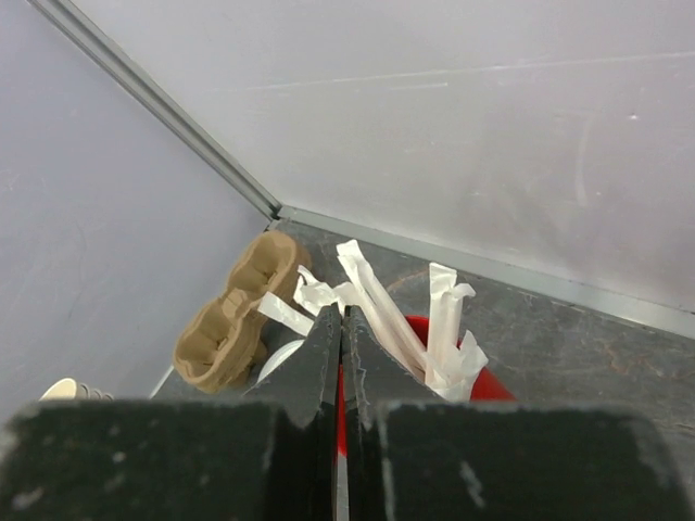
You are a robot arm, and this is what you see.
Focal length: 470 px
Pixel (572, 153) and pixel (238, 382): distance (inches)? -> 18.3 inches
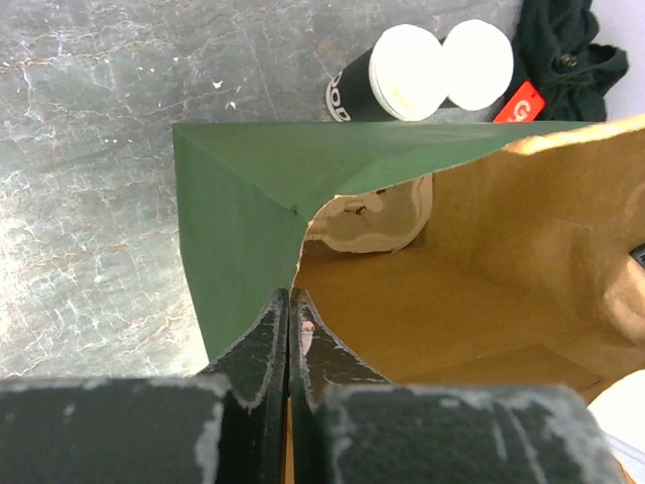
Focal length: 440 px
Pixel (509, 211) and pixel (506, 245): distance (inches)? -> 0.9 inches
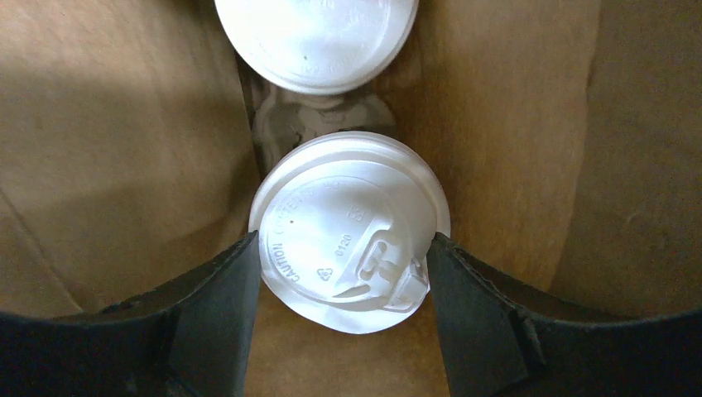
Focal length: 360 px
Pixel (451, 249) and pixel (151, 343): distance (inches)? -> 3.5 inches
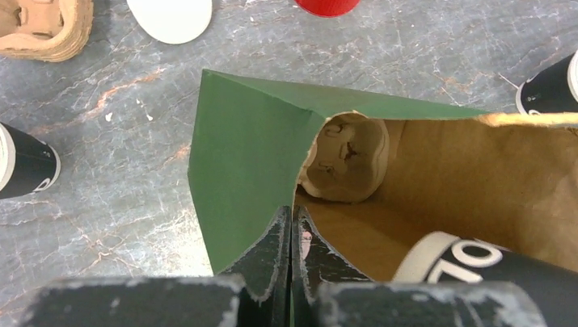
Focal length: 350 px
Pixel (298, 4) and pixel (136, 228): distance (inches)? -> 13.7 inches
